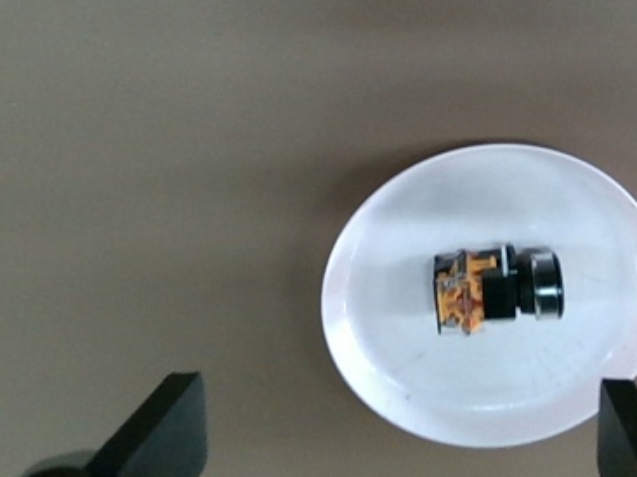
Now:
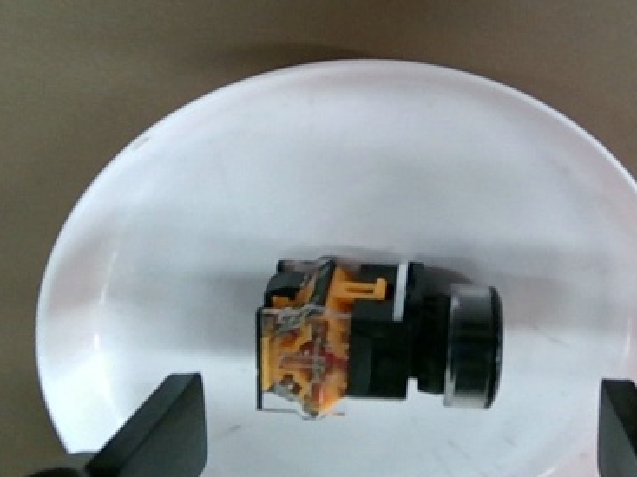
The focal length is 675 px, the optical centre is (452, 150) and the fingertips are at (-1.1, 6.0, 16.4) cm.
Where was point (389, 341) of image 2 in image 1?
[503, 288]
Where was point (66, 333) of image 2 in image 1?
[332, 308]
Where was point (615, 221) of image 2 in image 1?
[618, 209]
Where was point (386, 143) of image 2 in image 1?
[484, 183]
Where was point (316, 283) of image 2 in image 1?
[458, 263]
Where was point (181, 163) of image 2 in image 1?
[380, 211]
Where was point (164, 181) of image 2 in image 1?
[372, 221]
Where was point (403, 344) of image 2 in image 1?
[510, 289]
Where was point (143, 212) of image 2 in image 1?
[363, 239]
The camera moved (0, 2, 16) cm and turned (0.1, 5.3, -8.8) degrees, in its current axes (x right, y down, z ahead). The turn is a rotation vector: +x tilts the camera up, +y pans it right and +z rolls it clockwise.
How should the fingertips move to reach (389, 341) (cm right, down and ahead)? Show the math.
Same point in image 1: (503, 288)
Lens distortion: small
Without the rotation = (503, 288) rotated by (-0.1, -5.3, 8.8) degrees = (419, 290)
Parallax in y = 290 - 341 = -51 px
Pixels from centre = 290 - 150 = 140 px
Depth = (focal length · move down - pixels from centre · move ahead) / parallax = (675 · 2 - 140 · 16) / (-51) = (1350 - 2240) / (-51) = -890 / (-51) = 17.5 cm
Right of the camera = (x - centre x) · depth / focal length = (389 - 452) · 17.5 / 675 = -1.6 cm
Down from the camera = (y - centre y) · depth / focal length = (341 - 150) · 17.5 / 675 = 5.0 cm
Offset = (right, down, depth) - fingertips = (-1.6, 5.0, 17.5) - (-1.1, 6.0, 16.4) = (-0.5, -1.0, 1.1) cm
Would closing now pinch that exact spot? maybe
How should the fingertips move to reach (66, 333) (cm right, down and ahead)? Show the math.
Same point in image 1: (332, 308)
Lens distortion: small
Without the rotation = (332, 308) rotated by (-0.1, -5.3, 8.8) degrees = (243, 287)
Parallax in x = 243 - 66 = 177 px
Pixels from centre = 243 - 452 = -209 px
Depth = (focal length · move right - pixels from centre · move ahead) / parallax = (675 · 0 - (-209) · 16) / 177 = (0 - (-3344)) / 177 = 3344 / 177 = 18.9 cm
Right of the camera = (x - centre x) · depth / focal length = (66 - 452) · 18.9 / 675 = -10.8 cm
Down from the camera = (y - centre y) · depth / focal length = (333 - 150) · 18.9 / 675 = 5.1 cm
Offset = (right, down, depth) - fingertips = (-10.8, 5.1, 18.9) - (-1.1, 6.0, 16.4) = (-9.7, -0.9, 2.5) cm
Would closing now pinch that exact spot? no
